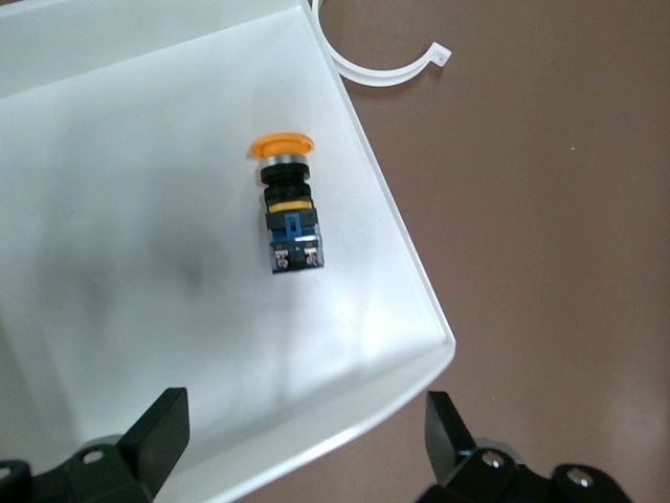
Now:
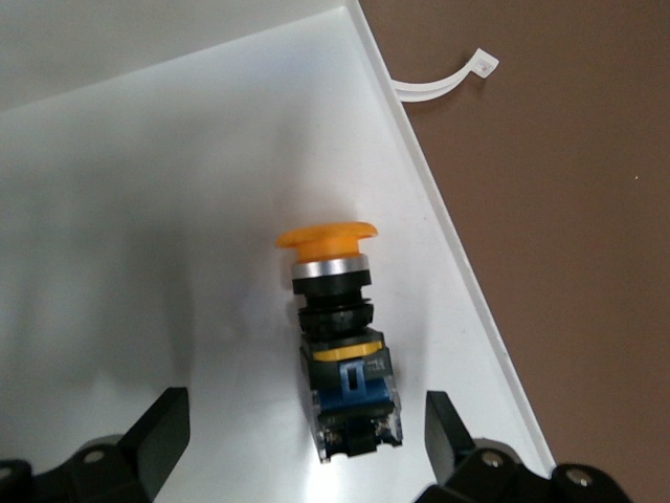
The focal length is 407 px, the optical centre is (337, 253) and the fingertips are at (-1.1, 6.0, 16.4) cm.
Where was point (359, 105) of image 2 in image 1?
[309, 71]
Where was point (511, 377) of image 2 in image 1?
[410, 247]
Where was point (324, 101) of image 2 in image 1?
[285, 68]
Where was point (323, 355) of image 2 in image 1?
[274, 207]
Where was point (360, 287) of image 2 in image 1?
[299, 174]
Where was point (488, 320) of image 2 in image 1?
[395, 212]
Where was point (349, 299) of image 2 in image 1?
[292, 180]
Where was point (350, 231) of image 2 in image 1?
[294, 137]
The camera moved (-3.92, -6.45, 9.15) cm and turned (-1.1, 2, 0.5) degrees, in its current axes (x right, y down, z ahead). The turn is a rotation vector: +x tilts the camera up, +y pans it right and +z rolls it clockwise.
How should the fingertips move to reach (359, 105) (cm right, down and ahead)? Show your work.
In image 1: (309, 71)
Lens distortion: small
Without the rotation = (309, 71) rotated by (1.1, -2, -0.5) degrees = (293, 61)
Disparity in x = 293 − 359 = -66 px
Pixels from centre = 293 − 337 = -44 px
Depth = (focal length × move right − pixels from centre × move ahead) / disparity = (407 × (-3.92) − (-44) × 9.15) / (-66) = (-1595.44 − (-402.6)) / (-66) = -1192.84 / (-66) = 18.1 cm
Right of the camera = (x − centre x) × depth / focal length = (359 − 337) × 18.1 / 407 = 1.0 cm
Down from the camera = (y − centre y) × depth / focal length = (105 − 253) × 18.1 / 407 = -6.6 cm
From the fingertips = (right, down, depth) − fingertips = (1.0, -6.6, 18.1) − (-1.1, 6.0, 16.4) = (2.1, -12.6, 1.7) cm
Between the fingers? no
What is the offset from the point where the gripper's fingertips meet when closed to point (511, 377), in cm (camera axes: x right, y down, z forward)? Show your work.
In image 1: (410, 247)
Lens distortion: small
Without the rotation = (410, 247) rotated by (1.1, -2, -0.5) degrees = (395, 239)
Disparity in y = 239 − 377 = -138 px
Pixels from centre = 239 − 253 = -14 px
Depth = (focal length × move down − pixels from centre × move ahead) / disparity = (407 × (-6.45) − (-14) × 9.15) / (-138) = (-2625.15 − (-128.1)) / (-138) = -2497.05 / (-138) = 18.1 cm
Right of the camera = (x − centre x) × depth / focal length = (511 − 337) × 18.1 / 407 = 7.7 cm
Down from the camera = (y − centre y) × depth / focal length = (377 − 253) × 18.1 / 407 = 5.5 cm
From the fingertips = (right, down, depth) − fingertips = (7.7, 5.5, 18.1) − (-1.1, 6.0, 16.4) = (8.8, -0.5, 1.7) cm
Between the fingers? no
